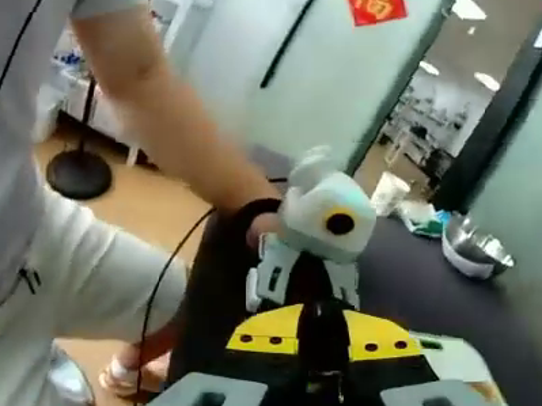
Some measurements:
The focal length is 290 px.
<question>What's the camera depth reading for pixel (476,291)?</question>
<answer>48.5 centimeters</answer>
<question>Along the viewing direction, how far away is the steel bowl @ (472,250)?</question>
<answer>48.2 centimeters</answer>
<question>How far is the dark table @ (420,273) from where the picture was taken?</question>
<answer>46.2 centimeters</answer>
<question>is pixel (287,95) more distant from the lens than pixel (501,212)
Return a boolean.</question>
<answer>true</answer>
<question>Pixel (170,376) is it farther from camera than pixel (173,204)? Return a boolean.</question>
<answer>false</answer>
